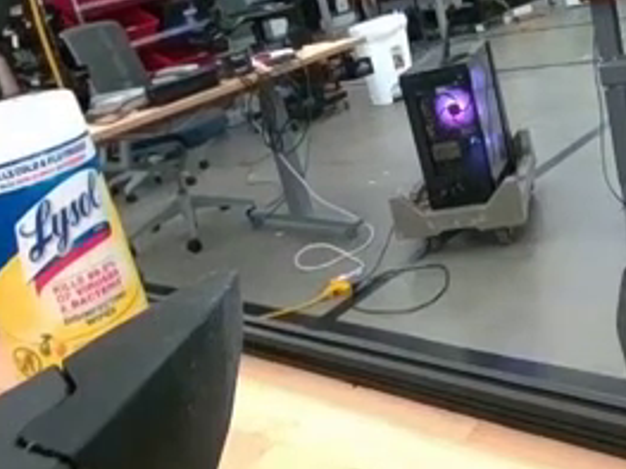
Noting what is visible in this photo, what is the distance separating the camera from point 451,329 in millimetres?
2169

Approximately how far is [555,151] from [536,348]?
5.169ft

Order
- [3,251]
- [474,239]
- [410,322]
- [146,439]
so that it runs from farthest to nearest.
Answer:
1. [474,239]
2. [410,322]
3. [3,251]
4. [146,439]

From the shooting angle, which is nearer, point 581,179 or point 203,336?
point 203,336

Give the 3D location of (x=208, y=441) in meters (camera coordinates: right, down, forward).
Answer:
(-0.012, 0.024, 0.093)

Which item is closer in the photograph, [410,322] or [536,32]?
[410,322]

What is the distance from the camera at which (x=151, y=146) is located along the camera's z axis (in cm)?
355.0

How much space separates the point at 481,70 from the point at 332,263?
86.7cm

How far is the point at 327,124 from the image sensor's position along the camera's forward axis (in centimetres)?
480.8

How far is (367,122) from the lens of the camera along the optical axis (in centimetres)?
459.3

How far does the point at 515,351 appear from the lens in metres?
1.975

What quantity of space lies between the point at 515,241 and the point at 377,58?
1.621 m

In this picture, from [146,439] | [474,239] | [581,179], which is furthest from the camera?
[581,179]

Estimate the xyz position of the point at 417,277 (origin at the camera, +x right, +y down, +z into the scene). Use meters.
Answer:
(0.346, 0.136, 2.535)

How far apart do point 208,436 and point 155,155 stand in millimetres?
3546

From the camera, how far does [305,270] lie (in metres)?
2.830

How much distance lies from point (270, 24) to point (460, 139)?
140.0cm

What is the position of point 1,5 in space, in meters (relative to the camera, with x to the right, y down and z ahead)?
(-1.835, -1.354, 4.576)

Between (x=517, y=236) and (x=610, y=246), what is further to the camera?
(x=517, y=236)

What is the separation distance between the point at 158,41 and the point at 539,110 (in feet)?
7.583

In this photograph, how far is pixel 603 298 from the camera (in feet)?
6.849

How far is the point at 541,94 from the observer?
13.717 ft

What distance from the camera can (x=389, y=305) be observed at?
2.394 metres
